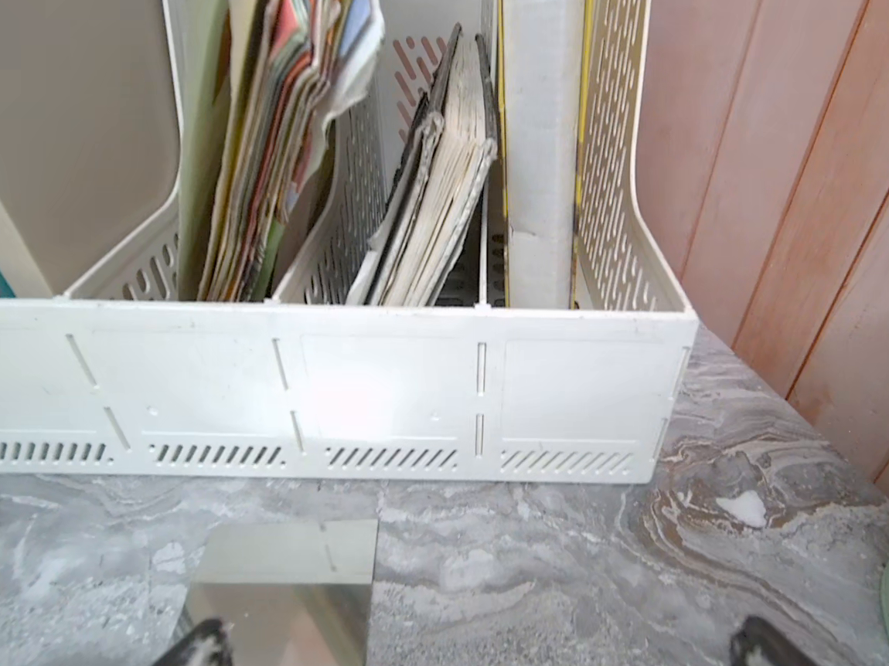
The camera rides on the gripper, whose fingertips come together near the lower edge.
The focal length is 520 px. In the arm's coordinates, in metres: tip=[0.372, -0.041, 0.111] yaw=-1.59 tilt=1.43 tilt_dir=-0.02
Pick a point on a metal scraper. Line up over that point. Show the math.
Metal scraper: at (288, 620)
Going straight down, the gripper lands: below the image
Error right in the image ≈ -0.080 m
Error up in the image ≈ 0.063 m
Image right, in the arm's axes = (cos(yaw), sin(yaw)) = (cos(-1.59), sin(-1.59)) = (-0.019, -1.000)
Image up, in the arm's axes = (-sin(yaw), cos(yaw)) = (1.000, -0.019)
Move = error right · image right + error up · image up = -0.080 · (-0.019, -1.000) + 0.063 · (1.000, -0.019) = (0.065, 0.079) m
Target = tip + move = (0.372, -0.041) + (0.065, 0.079) = (0.437, 0.038) m
Length of the move = √(0.065² + 0.079²) = 0.102 m
Lined up before moving (within 0.02 m)? 0.102 ≥ 0.02, so no
